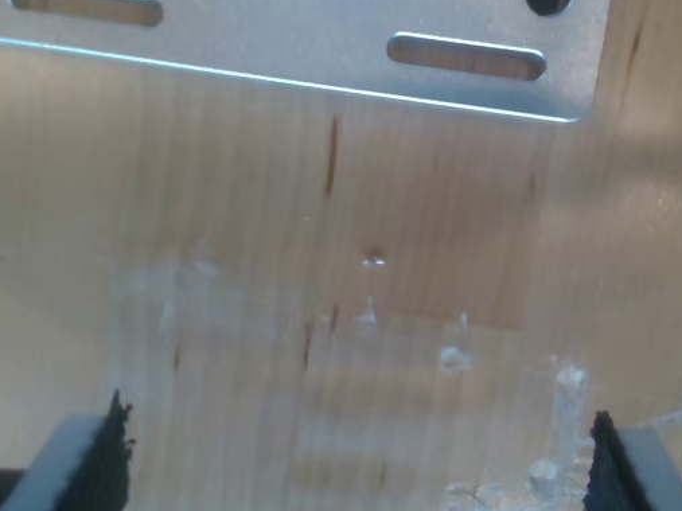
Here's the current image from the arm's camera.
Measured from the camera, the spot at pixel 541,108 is 16.1 centimetres away.
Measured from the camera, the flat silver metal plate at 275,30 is 16.2 centimetres away.
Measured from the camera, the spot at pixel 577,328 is 17.2 centimetres away.
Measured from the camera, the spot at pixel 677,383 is 17.2 centimetres away.
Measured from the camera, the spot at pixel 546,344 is 17.3 centimetres away.
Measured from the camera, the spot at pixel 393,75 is 16.2 centimetres away.
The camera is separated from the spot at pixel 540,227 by 16.9 centimetres.
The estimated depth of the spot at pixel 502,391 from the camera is 17.5 centimetres.
